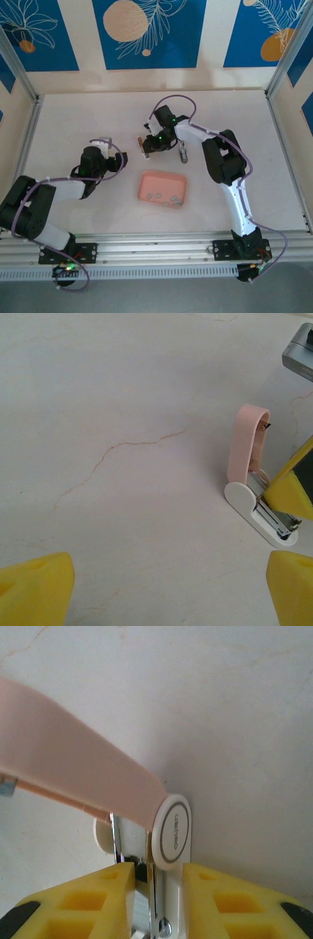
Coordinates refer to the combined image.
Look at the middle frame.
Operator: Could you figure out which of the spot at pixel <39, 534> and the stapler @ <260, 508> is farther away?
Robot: The stapler @ <260, 508>
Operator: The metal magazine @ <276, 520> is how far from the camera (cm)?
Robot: 18.6 centimeters
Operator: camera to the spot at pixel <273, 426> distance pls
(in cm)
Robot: 27.2 centimeters
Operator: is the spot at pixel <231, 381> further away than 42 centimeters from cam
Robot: No
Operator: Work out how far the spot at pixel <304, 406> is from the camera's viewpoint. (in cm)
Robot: 31.1 centimeters
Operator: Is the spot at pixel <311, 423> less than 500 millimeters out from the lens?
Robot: Yes
